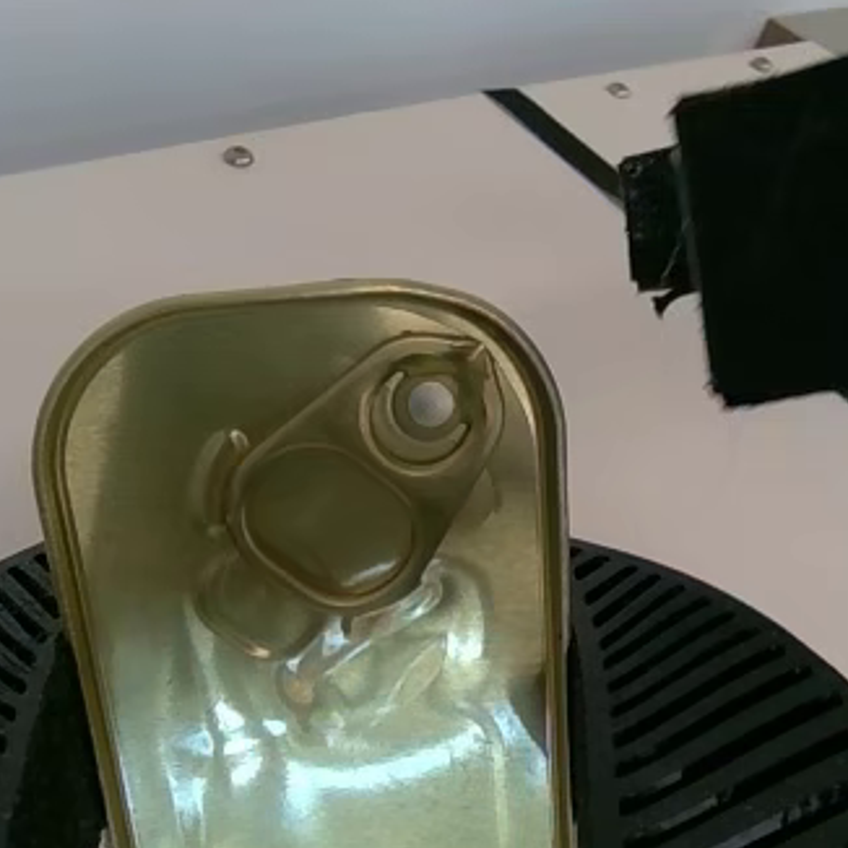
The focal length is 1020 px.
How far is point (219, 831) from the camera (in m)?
0.11
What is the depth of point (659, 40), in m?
0.68
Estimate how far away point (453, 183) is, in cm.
49.3
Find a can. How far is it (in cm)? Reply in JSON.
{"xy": [303, 490], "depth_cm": 10.5}
